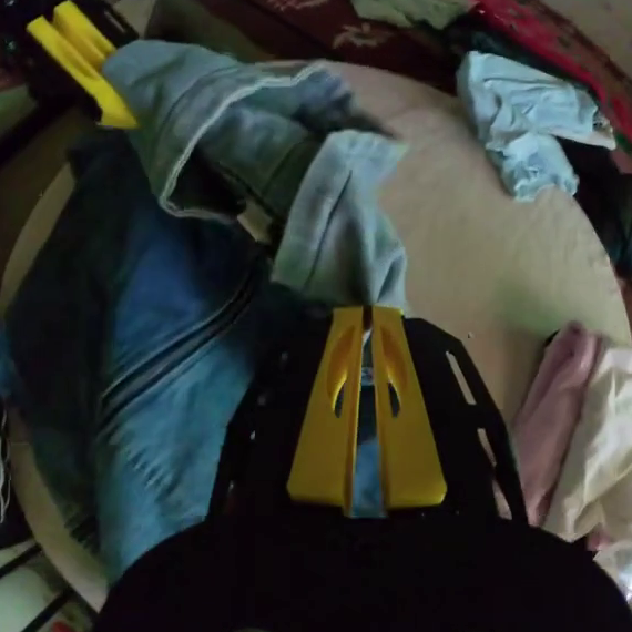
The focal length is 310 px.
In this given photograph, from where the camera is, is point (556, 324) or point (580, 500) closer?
point (580, 500)

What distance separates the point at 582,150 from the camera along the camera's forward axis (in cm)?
46.6

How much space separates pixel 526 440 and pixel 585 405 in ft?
0.30

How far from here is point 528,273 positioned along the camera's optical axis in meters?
0.40

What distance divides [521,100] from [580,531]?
715mm

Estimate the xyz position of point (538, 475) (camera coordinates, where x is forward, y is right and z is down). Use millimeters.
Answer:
(296, 274, 207)

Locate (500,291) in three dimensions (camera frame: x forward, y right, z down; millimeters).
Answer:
(394, 265, -36)

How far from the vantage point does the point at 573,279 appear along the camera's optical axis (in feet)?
1.34

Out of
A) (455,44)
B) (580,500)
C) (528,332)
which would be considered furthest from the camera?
(455,44)

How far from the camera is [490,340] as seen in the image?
0.38m

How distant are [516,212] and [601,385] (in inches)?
11.99

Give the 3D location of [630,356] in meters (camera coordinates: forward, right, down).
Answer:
(0.270, 0.411, 0.058)

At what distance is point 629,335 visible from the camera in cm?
39.6

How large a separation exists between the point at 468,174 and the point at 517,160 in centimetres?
10.2

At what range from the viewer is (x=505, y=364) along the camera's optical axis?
37.2 cm

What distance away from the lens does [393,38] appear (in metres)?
0.58

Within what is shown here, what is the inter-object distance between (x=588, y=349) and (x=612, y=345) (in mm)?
39

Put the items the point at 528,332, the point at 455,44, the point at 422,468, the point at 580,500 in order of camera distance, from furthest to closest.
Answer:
1. the point at 455,44
2. the point at 528,332
3. the point at 580,500
4. the point at 422,468

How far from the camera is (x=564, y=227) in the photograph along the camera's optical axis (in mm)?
428

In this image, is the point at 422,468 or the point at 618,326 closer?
the point at 422,468

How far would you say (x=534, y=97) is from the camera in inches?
15.38

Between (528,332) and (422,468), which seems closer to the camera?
(422,468)

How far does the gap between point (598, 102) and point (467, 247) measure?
1.664ft
